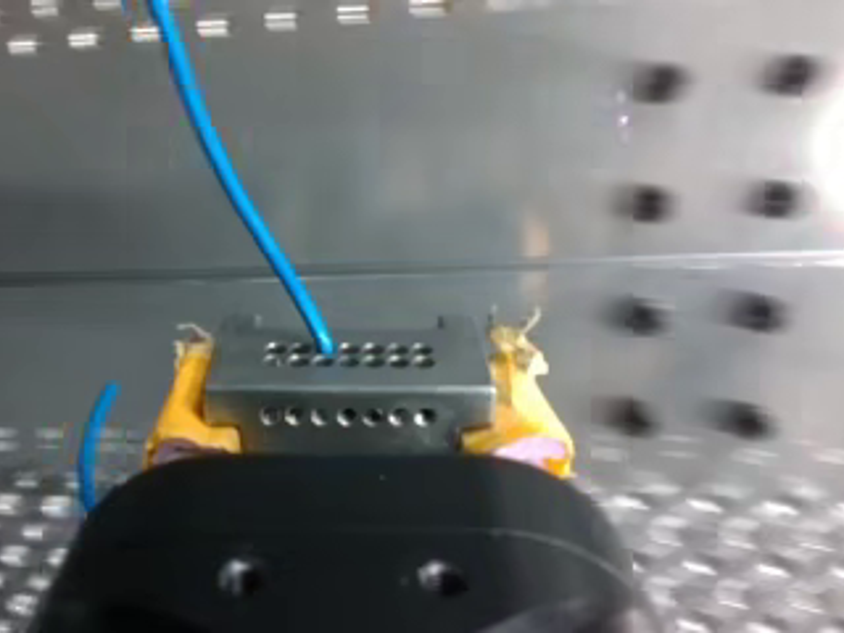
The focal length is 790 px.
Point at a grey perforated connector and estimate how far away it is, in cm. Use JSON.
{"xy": [344, 396], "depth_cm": 11.4}
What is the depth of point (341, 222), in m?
0.245
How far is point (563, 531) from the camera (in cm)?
8.0
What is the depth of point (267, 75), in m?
0.240
